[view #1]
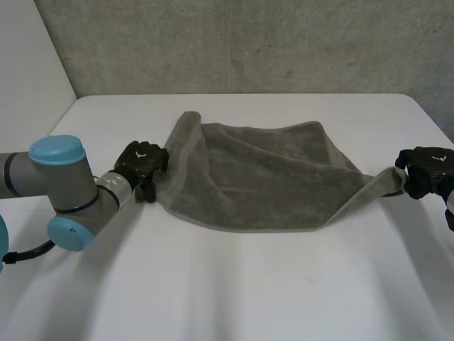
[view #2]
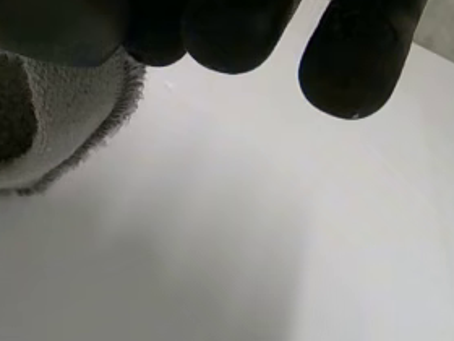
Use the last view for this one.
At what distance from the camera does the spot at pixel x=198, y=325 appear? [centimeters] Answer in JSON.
{"answer_cm": 19.9}

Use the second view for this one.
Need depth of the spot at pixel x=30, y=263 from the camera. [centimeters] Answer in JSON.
{"answer_cm": 18.4}

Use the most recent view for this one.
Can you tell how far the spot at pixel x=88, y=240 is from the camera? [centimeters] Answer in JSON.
{"answer_cm": 20.3}

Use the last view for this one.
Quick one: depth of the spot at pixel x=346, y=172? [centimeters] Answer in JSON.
{"answer_cm": 32.8}

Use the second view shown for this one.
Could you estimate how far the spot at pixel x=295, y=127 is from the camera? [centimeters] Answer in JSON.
{"answer_cm": 34.2}

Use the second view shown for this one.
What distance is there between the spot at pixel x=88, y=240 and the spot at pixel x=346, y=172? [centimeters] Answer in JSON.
{"answer_cm": 16.3}

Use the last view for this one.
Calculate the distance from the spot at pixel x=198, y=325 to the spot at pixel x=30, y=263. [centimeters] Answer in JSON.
{"answer_cm": 5.4}

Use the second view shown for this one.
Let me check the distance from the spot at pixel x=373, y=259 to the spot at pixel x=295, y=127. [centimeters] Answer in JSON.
{"answer_cm": 9.1}

